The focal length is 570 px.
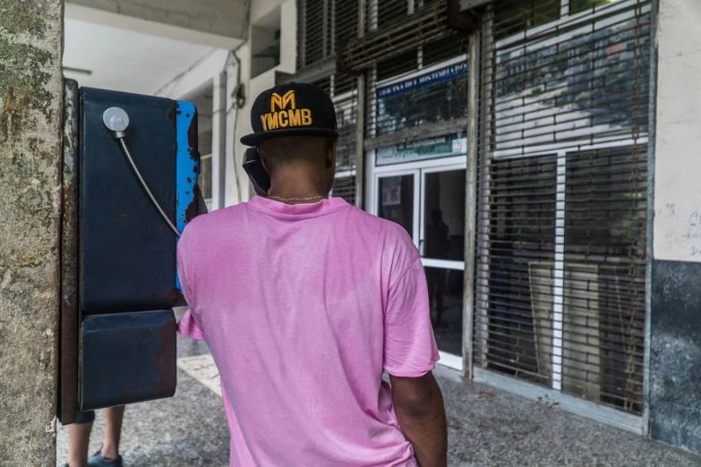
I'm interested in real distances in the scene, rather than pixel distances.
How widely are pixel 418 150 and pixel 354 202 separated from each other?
1334 mm

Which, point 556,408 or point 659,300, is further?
point 556,408

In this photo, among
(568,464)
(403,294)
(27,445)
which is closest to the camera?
(403,294)

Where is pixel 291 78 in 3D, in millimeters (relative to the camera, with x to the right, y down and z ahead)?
(-857, -2252, 8219)

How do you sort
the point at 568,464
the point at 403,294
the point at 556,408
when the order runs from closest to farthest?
the point at 403,294 → the point at 568,464 → the point at 556,408

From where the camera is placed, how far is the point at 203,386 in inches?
202

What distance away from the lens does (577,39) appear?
15.0 feet

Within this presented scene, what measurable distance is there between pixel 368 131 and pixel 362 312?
5831mm

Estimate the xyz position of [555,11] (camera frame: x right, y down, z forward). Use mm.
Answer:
(1721, -1867, 4758)

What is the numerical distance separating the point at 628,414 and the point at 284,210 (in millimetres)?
3859

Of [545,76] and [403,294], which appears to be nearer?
[403,294]

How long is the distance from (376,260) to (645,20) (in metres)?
3.96

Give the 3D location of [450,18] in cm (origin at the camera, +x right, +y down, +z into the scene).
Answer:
(92, -198, 521)

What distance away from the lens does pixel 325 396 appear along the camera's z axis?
3.94 ft

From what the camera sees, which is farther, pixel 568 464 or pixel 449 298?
pixel 449 298

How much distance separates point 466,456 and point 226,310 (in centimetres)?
293

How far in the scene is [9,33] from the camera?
1387 millimetres

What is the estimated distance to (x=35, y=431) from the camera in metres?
1.46

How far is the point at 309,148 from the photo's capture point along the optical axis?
1.29 meters

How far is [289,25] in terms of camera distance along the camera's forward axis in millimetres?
8438

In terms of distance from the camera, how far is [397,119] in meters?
6.44

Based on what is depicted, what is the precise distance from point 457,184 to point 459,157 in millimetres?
279

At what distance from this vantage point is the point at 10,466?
56.6 inches
